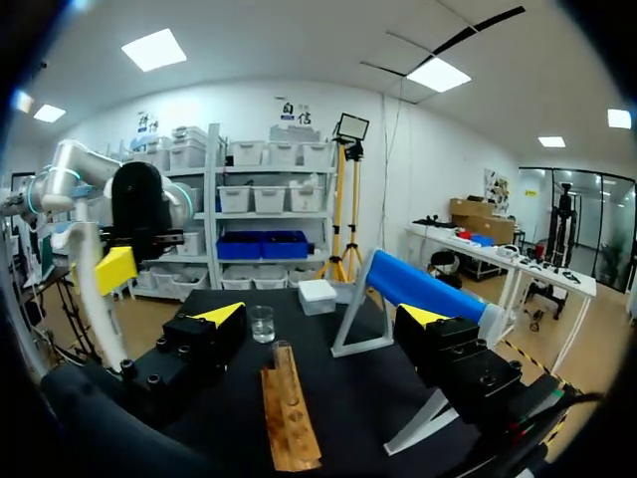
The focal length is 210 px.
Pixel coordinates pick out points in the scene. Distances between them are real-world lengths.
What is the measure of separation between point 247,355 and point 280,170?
161.5cm

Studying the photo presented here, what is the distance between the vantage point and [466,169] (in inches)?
117.12

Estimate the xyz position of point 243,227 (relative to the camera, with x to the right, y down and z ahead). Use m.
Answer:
(-0.923, -0.059, 2.323)

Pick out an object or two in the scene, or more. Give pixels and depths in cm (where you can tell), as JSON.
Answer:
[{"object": "clear beaker", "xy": [262, 324]}, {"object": "test tube", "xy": [283, 354]}, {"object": "white box", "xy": [319, 295], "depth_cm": 63.4}]

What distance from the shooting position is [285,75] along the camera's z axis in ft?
6.581

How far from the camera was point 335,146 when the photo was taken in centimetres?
187.8

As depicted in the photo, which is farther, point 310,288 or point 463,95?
point 463,95

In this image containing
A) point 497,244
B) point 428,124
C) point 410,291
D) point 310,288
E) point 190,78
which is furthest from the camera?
point 428,124

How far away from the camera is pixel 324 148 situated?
1.833m

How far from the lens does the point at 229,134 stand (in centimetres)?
206.8

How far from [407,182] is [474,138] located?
2.016m

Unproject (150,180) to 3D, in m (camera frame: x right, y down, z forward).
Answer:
(-0.186, -0.056, 0.165)

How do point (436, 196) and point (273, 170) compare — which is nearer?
point (273, 170)

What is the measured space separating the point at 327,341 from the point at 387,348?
0.158m

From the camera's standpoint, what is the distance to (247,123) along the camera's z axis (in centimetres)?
209.5

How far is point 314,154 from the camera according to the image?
1843 mm

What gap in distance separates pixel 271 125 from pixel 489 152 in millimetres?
4143

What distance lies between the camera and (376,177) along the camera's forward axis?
2.597 metres
